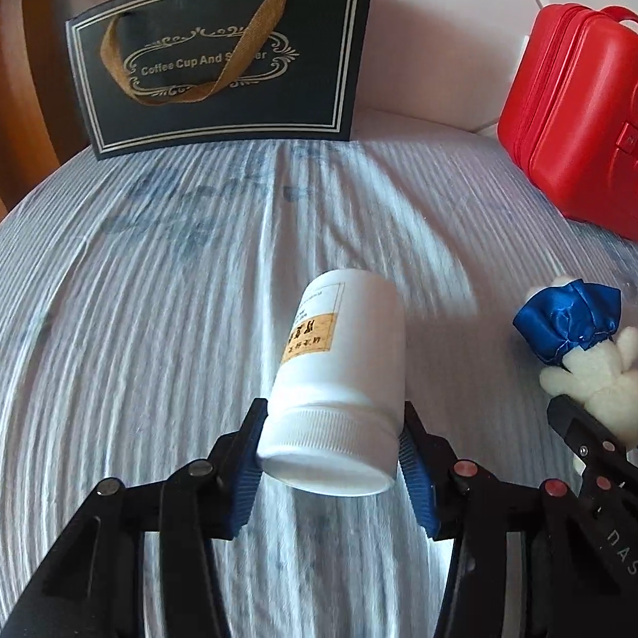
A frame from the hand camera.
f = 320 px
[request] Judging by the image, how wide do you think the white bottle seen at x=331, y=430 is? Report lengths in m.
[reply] 0.041 m wide.
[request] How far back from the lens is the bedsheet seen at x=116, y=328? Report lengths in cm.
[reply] 14.9 cm or so.
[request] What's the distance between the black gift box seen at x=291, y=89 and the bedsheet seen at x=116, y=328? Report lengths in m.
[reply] Straight line: 0.239 m.
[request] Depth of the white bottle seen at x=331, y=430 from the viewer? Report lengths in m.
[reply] I'd say 0.082 m.
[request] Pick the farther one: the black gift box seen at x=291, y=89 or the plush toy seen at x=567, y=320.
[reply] The black gift box is further away.
